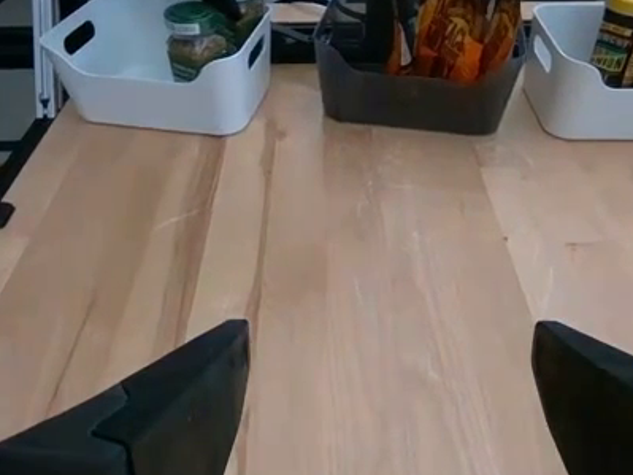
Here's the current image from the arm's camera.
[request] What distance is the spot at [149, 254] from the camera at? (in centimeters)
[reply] It's 40.0 cm away.
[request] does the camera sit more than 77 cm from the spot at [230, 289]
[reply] Nope
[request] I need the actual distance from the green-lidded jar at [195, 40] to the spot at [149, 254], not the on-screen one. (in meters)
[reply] Approximately 0.210 m.
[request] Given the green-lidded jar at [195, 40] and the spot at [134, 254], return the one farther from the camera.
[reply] My answer is the green-lidded jar at [195, 40].
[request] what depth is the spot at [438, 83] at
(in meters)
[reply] The spot at [438, 83] sits about 0.471 m away.
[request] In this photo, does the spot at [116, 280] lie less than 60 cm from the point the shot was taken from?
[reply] Yep
